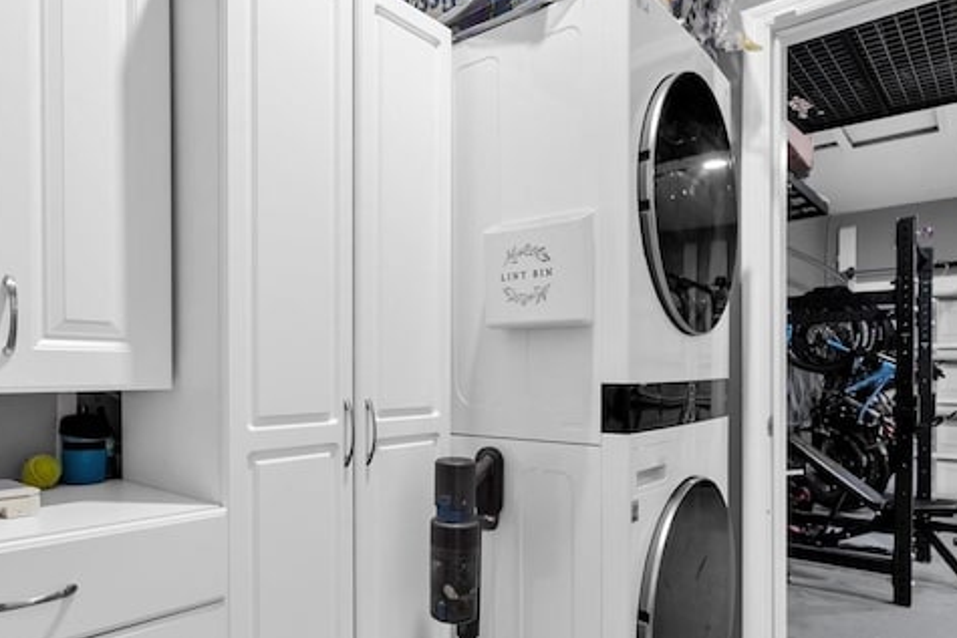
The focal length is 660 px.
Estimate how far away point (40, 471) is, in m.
1.364
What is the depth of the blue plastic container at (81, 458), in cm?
142.1
